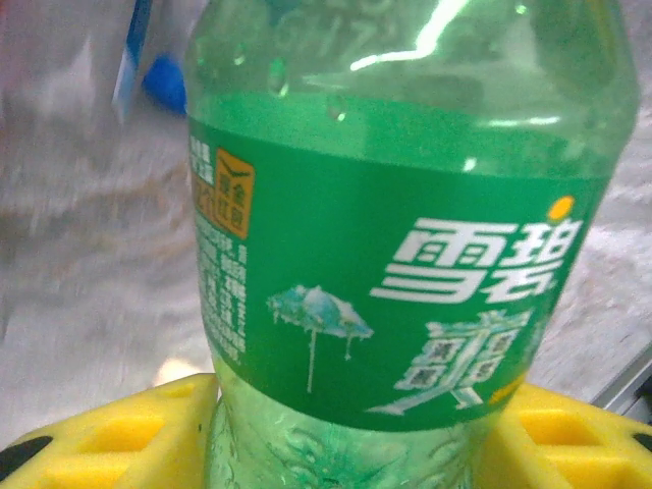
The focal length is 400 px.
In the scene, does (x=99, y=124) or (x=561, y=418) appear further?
(x=99, y=124)

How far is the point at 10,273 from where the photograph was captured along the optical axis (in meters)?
0.205

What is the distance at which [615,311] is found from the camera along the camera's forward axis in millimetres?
352

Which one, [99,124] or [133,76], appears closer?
[133,76]

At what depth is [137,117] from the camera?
0.237m

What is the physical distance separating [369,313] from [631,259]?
42.1cm

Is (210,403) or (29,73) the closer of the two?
(210,403)

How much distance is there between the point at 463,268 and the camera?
47 mm

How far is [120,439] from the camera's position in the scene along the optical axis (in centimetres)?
7.1

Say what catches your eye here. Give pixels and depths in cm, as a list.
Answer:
- green bottle [387, 255]: 4.7 cm

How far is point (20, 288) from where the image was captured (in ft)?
0.676

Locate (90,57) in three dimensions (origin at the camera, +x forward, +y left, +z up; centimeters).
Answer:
(23.3, 14.2, 11.1)

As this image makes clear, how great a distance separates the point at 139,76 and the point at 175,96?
2.3 cm

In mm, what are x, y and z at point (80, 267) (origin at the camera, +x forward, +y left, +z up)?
(217, 137, -12)

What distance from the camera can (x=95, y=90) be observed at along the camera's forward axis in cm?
23.1

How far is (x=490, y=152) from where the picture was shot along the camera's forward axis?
4.4 cm

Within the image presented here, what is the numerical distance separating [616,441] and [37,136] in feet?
0.901
